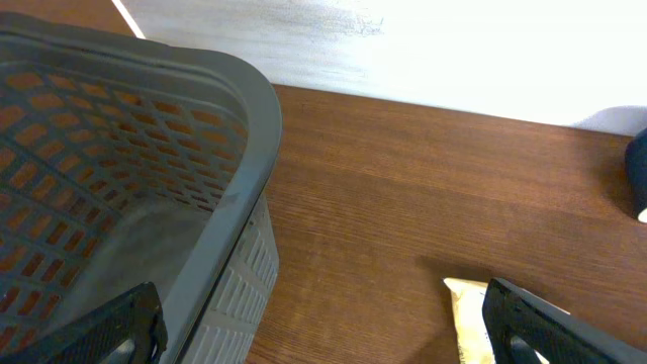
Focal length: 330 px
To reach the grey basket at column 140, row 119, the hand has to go left.
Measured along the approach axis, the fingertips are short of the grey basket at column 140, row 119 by 211 mm.
